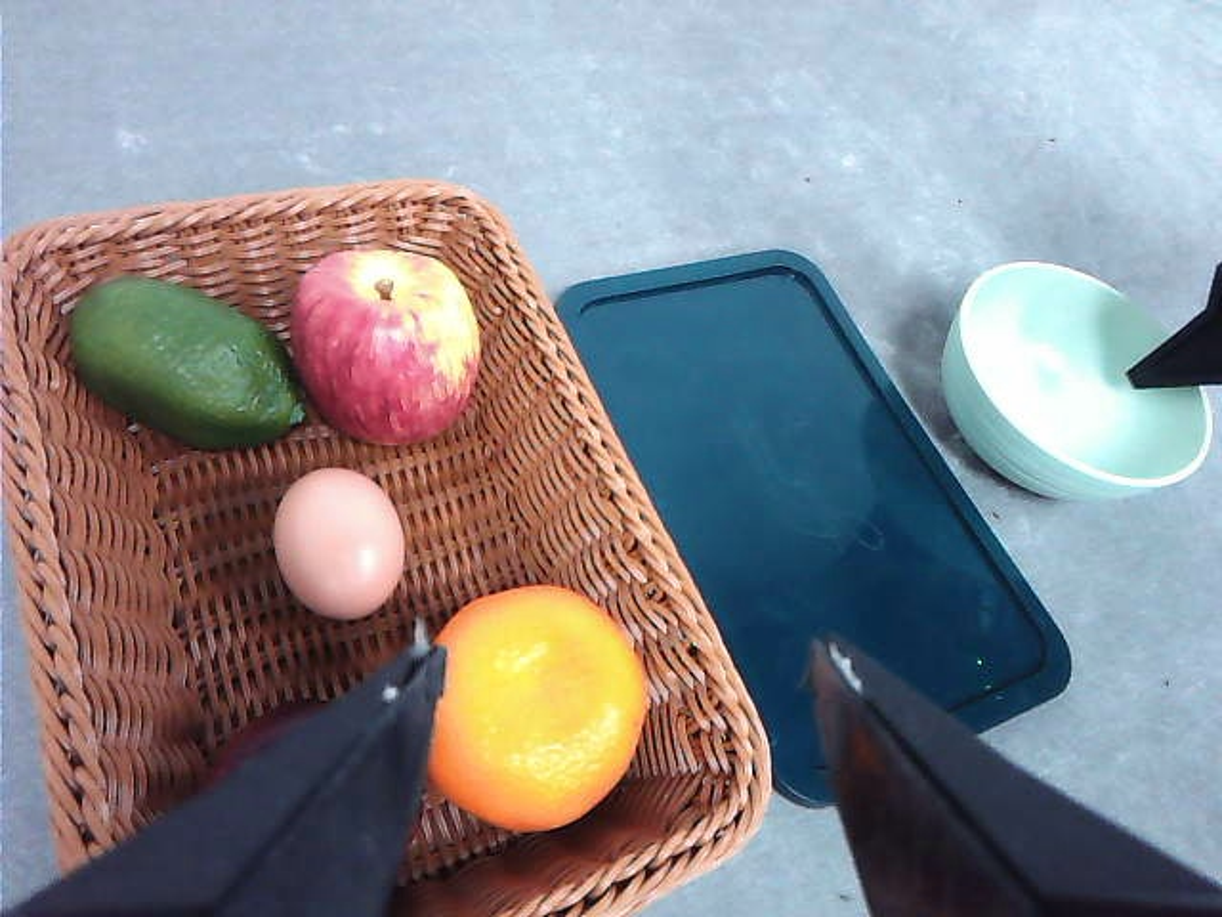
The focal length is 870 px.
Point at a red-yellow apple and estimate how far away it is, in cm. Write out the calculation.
Position in the image: (384, 319)
Endpoints: (385, 251), (385, 442)
Span in the image = 442 - 251 = 191 px
Actual span: about 7.5 cm
Distance = focal length * actual span / span in the image = 870 * 7.5 / 191 = 34.2 cm
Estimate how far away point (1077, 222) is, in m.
0.60
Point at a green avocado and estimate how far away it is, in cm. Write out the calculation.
Position in the image: (167, 354)
Endpoints: (158, 428), (217, 302)
Span in the image = sqrt((217 - 158)^2 + (428 - 302)^2) = 139 px
Actual span: about 5.2 cm
Distance = focal length * actual span / span in the image = 870 * 5.2 / 139 = 32.5 cm
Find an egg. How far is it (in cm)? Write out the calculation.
Position in the image: (337, 535)
Endpoints: (338, 469), (338, 618)
Span in the image = 618 - 469 = 149 px
Actual span: about 5.5 cm
Distance = focal length * actual span / span in the image = 870 * 5.5 / 149 = 32.1 cm
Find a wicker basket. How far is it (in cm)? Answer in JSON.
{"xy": [167, 635], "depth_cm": 30.3}
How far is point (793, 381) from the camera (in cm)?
45.6
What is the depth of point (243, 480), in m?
0.35
